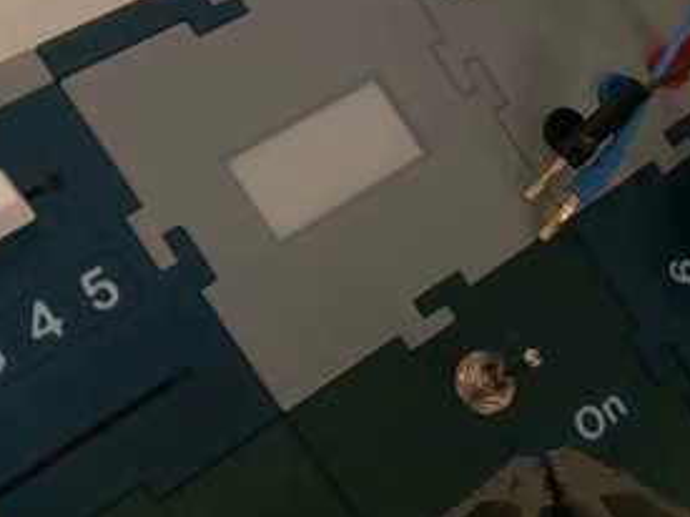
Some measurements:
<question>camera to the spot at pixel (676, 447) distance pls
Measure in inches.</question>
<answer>11.7 inches</answer>
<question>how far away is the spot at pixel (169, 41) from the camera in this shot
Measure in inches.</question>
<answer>11.4 inches</answer>
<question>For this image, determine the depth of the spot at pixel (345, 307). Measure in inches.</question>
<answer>11.1 inches</answer>
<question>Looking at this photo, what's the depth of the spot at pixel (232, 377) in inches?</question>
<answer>10.6 inches</answer>
